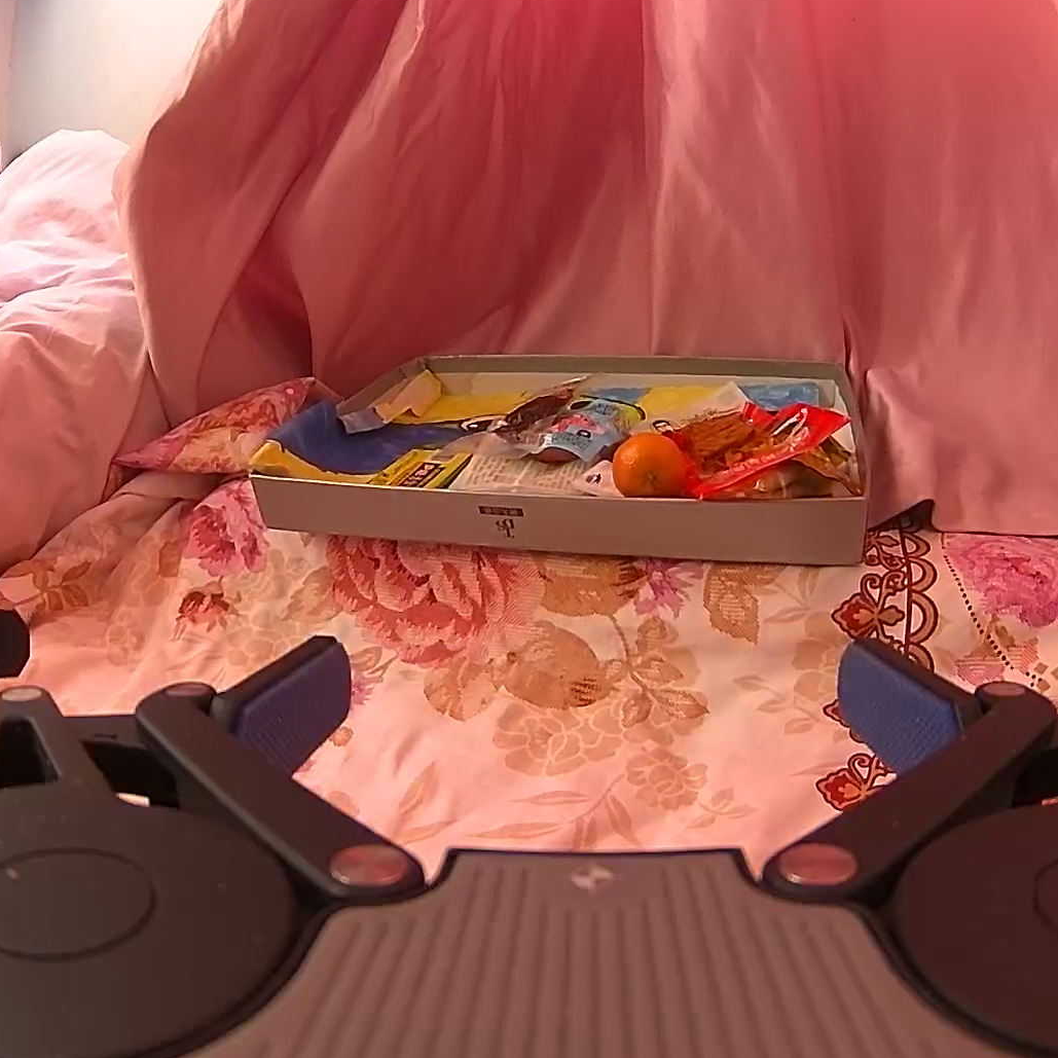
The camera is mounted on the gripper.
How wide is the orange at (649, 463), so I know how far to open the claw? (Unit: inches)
1.6 in

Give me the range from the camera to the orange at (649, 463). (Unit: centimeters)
36.9 cm

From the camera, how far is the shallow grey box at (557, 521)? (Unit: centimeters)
38.1 cm

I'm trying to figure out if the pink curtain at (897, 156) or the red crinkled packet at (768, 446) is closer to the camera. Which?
the red crinkled packet

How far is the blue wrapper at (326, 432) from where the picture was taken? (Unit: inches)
19.9 in

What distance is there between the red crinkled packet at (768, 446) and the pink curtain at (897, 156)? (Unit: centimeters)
33.6 cm

